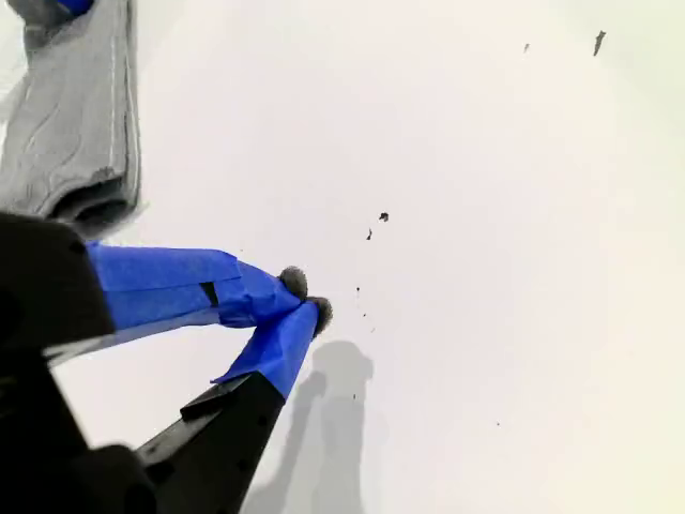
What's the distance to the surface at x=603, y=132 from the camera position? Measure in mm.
The surface at x=603, y=132 is at a depth of 156 mm.
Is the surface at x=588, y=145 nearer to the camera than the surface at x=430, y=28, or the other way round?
Of the surface at x=430, y=28 and the surface at x=588, y=145, the lower depth value goes to the surface at x=588, y=145.
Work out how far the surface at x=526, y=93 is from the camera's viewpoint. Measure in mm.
In this image, the depth of the surface at x=526, y=93 is roughly 175 mm.
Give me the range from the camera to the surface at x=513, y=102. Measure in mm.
The camera is separated from the surface at x=513, y=102 by 177 mm.
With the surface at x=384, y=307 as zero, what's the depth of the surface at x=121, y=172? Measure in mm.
Taking the surface at x=384, y=307 as the reference, the surface at x=121, y=172 is farther away by 105 mm.
